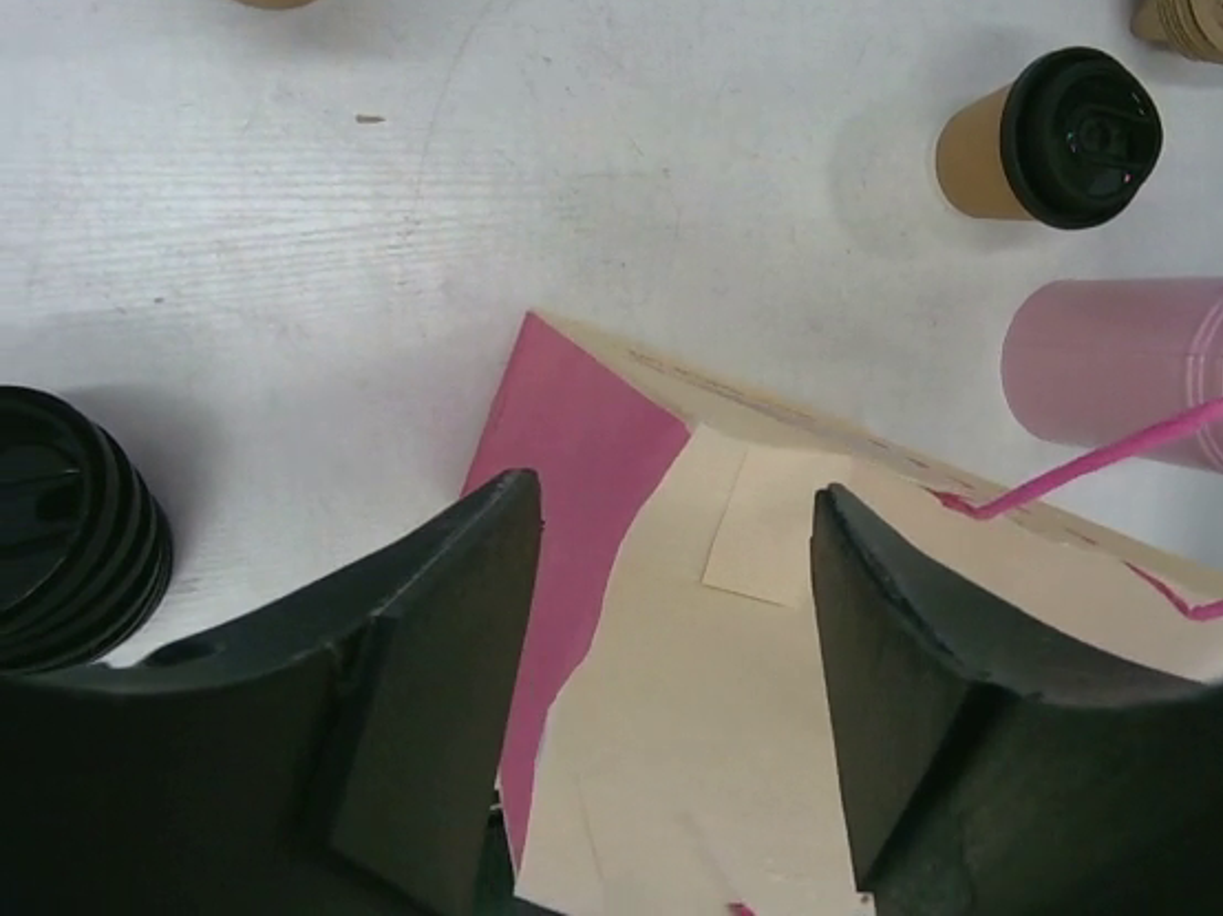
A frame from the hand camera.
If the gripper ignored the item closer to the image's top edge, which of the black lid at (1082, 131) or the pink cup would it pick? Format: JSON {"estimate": "the pink cup"}
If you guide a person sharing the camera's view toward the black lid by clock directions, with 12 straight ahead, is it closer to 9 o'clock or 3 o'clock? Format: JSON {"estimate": "3 o'clock"}
